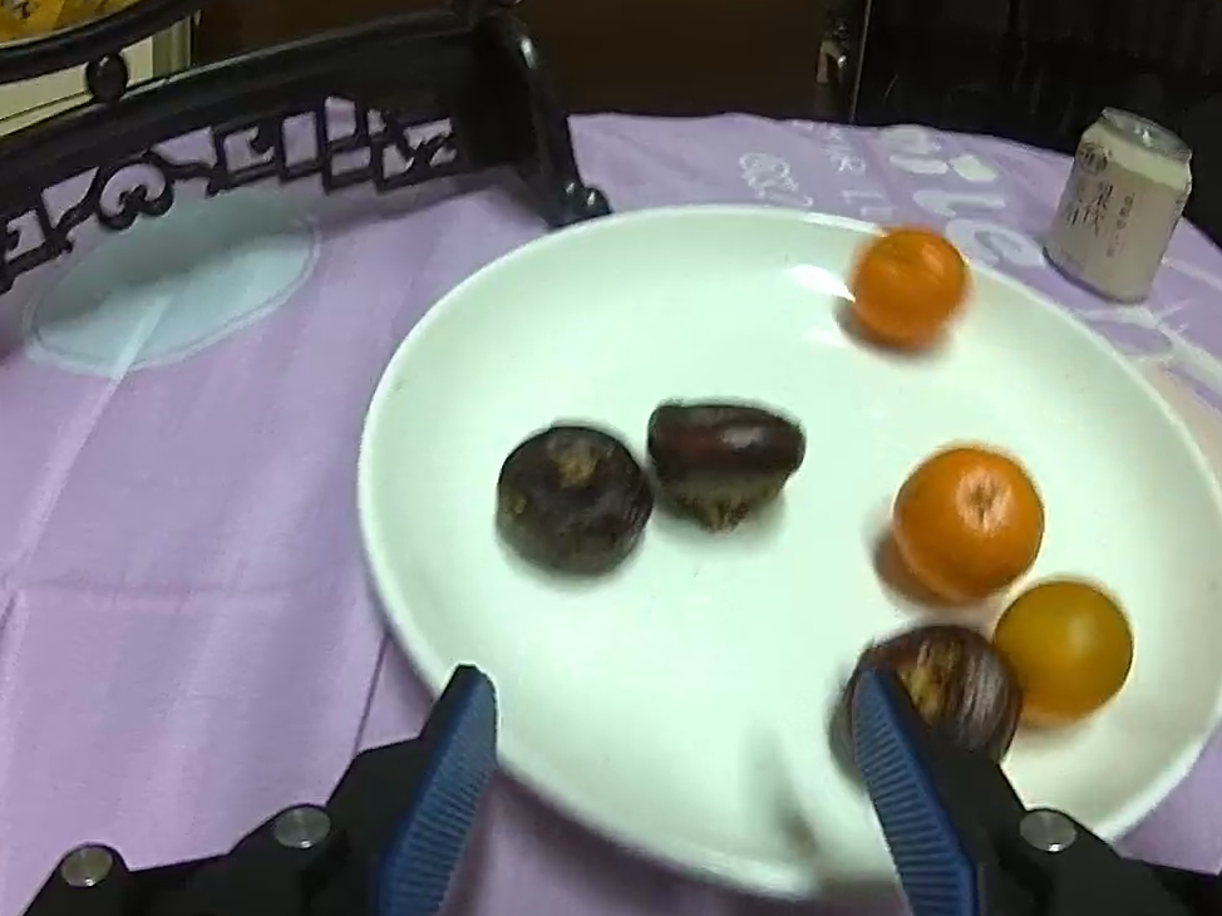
check: width of the dark brown fruit at pixel column 570, row 486 < 2 in? True or false?
true
Give me the direct distance from the white plate at pixel column 668, row 695 to the can at pixel column 1127, row 191. (in inches)
12.9 in
Find which of the can and the white plate lies farther from the camera.
the can
